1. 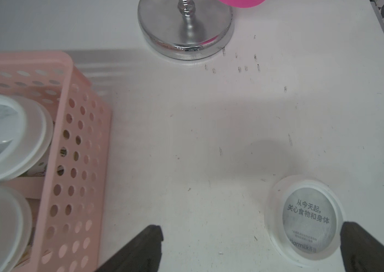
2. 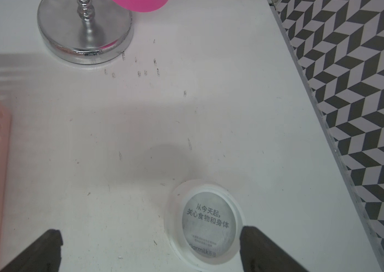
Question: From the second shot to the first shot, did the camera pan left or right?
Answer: left

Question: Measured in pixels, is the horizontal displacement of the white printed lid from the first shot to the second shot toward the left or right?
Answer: left

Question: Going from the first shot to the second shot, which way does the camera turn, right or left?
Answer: right

